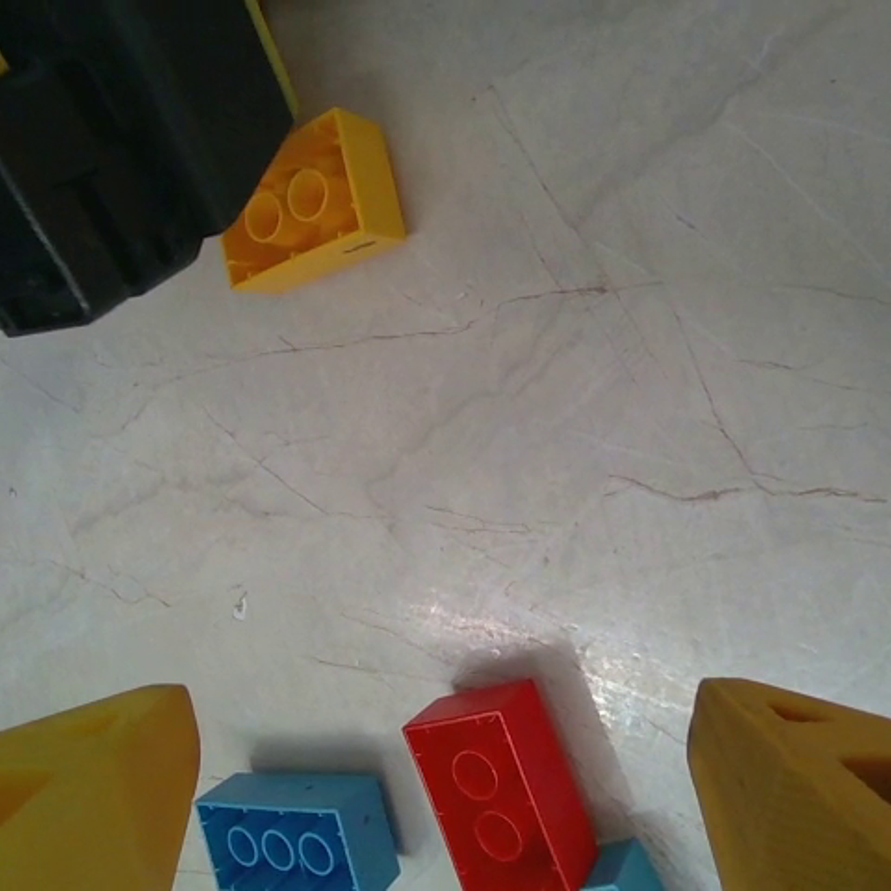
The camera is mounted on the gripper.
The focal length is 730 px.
Would it be false to say the blue lego seen at (279,830) is to the left of the red lego seen at (485,747) from the camera's view?
no

If the red lego seen at (485,747) were turned to face toward the yellow lego seen at (323,208), which way would it face in the image, right or left?
left

If the blue lego seen at (279,830) were pushed a little toward the left edge of the frame, would it get farther from the centre?
yes

